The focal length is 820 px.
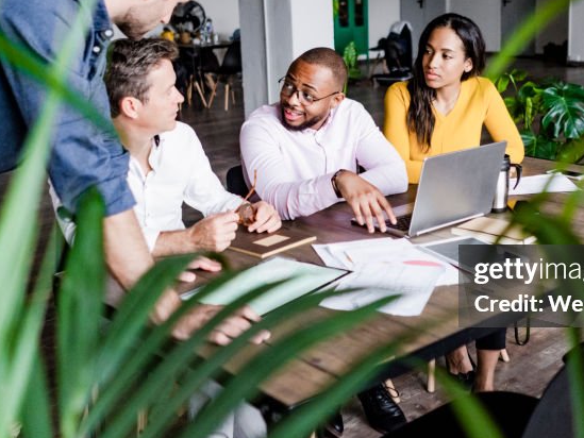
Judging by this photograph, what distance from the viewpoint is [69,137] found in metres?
1.74

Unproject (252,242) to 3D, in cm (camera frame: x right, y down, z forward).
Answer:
(-12, 7, 249)

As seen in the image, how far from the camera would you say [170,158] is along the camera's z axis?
8.95 feet

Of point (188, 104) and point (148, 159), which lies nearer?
point (148, 159)

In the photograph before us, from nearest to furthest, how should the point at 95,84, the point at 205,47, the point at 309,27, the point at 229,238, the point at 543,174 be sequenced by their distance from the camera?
1. the point at 95,84
2. the point at 229,238
3. the point at 543,174
4. the point at 309,27
5. the point at 205,47

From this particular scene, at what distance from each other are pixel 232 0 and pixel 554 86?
39.2 ft

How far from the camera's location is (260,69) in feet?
24.1

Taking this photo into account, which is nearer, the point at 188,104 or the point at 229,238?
the point at 229,238

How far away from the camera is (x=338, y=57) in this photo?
9.93ft

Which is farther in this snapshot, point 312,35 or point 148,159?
point 312,35

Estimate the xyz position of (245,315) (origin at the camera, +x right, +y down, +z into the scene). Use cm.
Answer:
(-9, 19, 167)

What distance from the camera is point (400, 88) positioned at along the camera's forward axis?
3.52m

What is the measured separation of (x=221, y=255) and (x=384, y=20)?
1812cm

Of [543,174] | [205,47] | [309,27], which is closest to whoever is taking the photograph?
[543,174]

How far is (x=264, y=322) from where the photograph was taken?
0.61m

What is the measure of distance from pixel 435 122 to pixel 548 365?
3.77 ft

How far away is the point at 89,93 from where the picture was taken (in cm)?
183

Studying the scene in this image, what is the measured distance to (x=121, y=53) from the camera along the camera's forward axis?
8.32 ft

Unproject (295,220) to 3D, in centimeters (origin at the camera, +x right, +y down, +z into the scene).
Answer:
(1, 0, 275)

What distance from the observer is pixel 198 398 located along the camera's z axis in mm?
2253

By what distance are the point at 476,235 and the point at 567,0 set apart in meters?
2.02

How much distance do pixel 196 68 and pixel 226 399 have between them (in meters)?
10.9

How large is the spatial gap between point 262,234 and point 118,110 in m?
0.58
